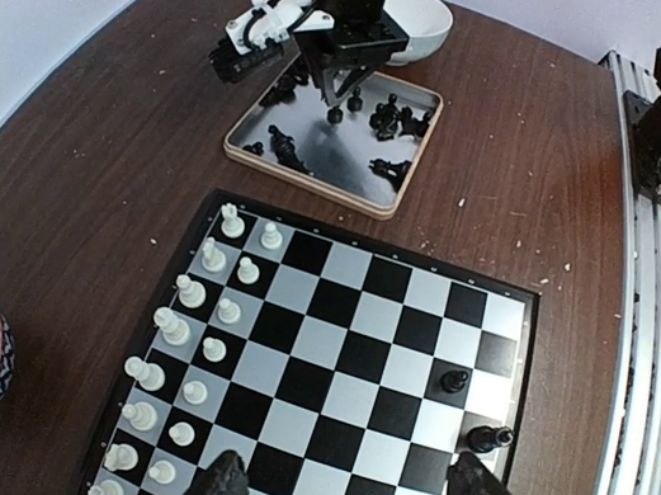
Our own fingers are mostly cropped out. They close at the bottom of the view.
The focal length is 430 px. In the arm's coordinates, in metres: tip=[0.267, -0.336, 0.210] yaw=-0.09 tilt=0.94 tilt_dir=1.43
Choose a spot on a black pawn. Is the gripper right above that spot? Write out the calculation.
Black pawn: pixel (482, 439)
Where the gripper would land: (329, 473)
Offset right in the picture ≈ 0.102 m
Offset up in the picture ≈ 0.018 m
Picture right, in the arm's axes = (cos(yaw), sin(yaw)) = (cos(-0.09), sin(-0.09)) = (0.996, -0.090)
Picture up, in the arm's axes = (-sin(yaw), cos(yaw)) = (0.090, 0.996)
Move = offset right × picture right + offset up × picture up = 0.102 × (0.996, -0.090) + 0.018 × (0.090, 0.996) = (0.103, 0.009) m
Goal = tip + move = (0.267, -0.336) + (0.103, 0.009) = (0.370, -0.327) m
Distance to move = √(0.103² + 0.009²) = 0.103 m
Lined up (within 0.02 m)? 0.103 ≥ 0.02, so no
